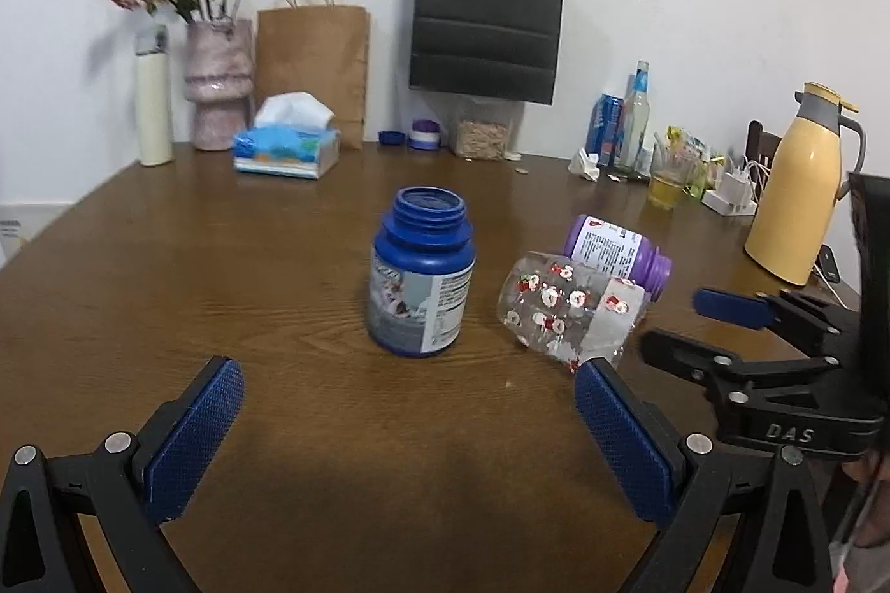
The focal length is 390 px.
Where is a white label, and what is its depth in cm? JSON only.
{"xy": [606, 246], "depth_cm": 30.5}
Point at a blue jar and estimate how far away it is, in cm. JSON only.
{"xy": [422, 252], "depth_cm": 21.9}
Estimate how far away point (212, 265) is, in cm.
31.7
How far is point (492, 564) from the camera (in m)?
0.129
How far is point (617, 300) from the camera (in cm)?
21.5
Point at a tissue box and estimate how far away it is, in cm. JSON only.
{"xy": [270, 149], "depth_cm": 50.9}
